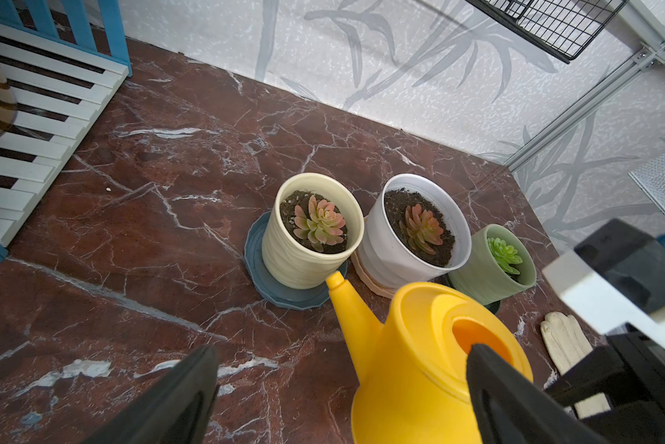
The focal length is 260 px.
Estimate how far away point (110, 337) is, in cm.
23.4
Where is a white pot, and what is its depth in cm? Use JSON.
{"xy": [299, 266], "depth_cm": 26.8}
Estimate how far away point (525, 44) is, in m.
0.57
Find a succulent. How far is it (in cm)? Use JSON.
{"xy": [422, 229], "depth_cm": 32.9}
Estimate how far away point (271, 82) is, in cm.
55.7
